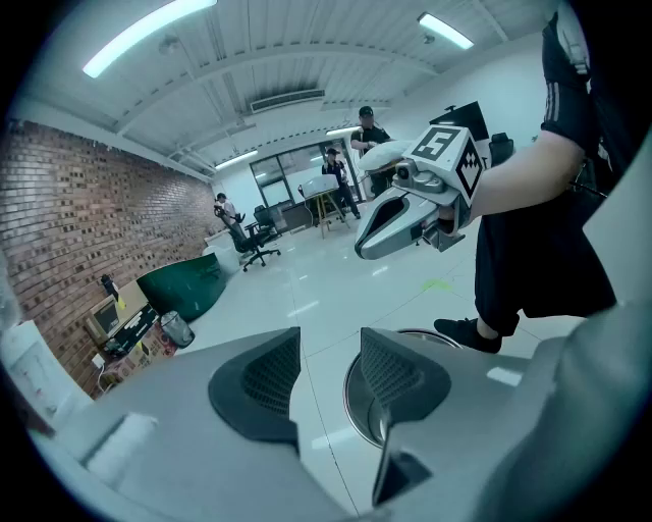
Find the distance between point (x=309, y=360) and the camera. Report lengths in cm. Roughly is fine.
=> 63 centimeters
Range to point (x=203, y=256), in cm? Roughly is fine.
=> 159 centimeters
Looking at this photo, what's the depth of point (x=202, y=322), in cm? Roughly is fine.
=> 122 centimeters
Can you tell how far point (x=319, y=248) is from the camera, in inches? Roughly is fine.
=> 84 inches
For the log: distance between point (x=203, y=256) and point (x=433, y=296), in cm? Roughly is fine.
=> 228 centimeters
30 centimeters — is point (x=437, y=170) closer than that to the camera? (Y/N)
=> Y
